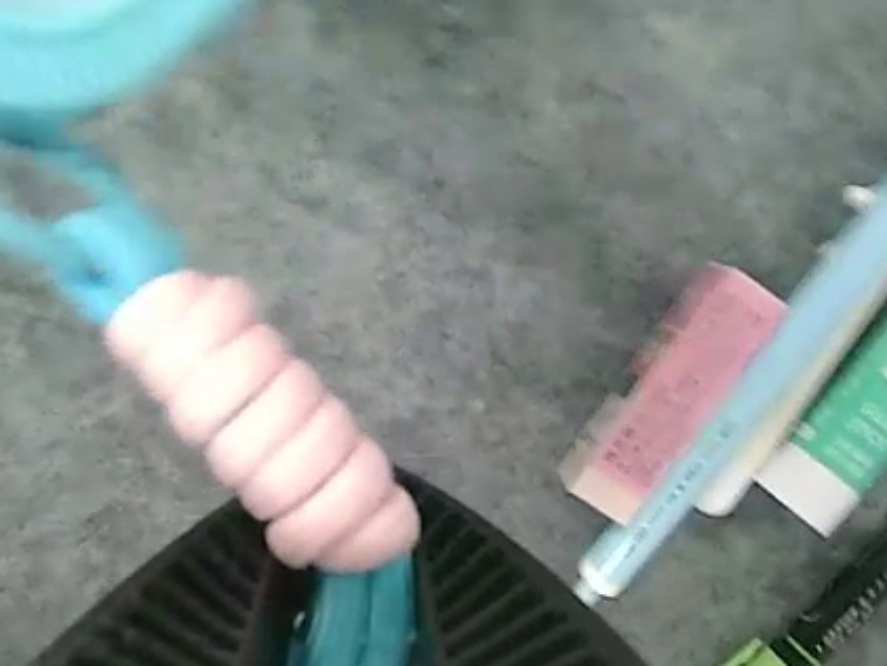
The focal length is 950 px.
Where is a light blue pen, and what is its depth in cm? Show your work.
Pixel: (871, 256)
Opposite edges: (820, 259), (876, 301)
Apparent size = √((876 - 820)² + (301 - 259)²) = 70 px
Real size ≈ 1.5 cm
Depth = focal length · real size / apparent size = 950 · 1.5 / 70 = 20.4 cm
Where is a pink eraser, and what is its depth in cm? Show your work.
Pixel: (725, 315)
Opposite edges: (590, 504), (752, 278)
Apparent size = √((752 - 590)² + (504 - 278)²) = 278 px
Real size ≈ 5.9 cm
Depth = focal length · real size / apparent size = 950 · 5.9 / 278 = 20.2 cm
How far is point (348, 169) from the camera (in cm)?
20.2
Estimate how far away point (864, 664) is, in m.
0.24
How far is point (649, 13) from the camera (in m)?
0.20
